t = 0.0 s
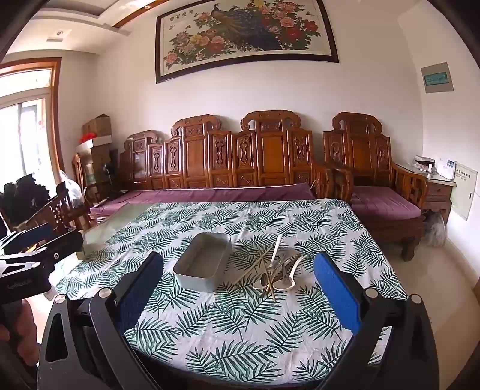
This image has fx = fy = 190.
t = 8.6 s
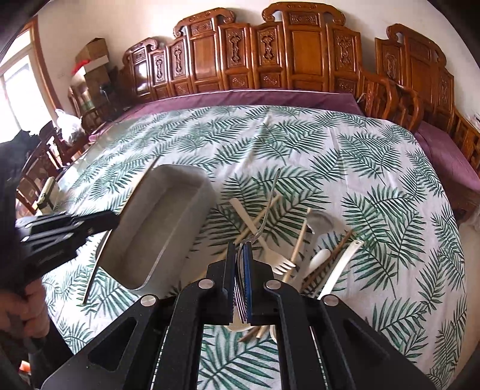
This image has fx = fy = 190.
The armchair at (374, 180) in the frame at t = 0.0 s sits 1.31 m from the camera.
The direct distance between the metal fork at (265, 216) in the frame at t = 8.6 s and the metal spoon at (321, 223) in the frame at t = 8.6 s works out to 0.08 m.
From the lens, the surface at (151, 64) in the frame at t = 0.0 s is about 1.45 m away.
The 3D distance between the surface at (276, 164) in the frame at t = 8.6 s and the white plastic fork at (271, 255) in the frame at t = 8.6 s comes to 0.19 m.
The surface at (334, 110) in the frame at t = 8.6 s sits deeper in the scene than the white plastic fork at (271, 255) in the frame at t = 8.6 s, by 0.48 m.
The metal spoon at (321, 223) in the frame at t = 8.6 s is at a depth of 0.25 m.
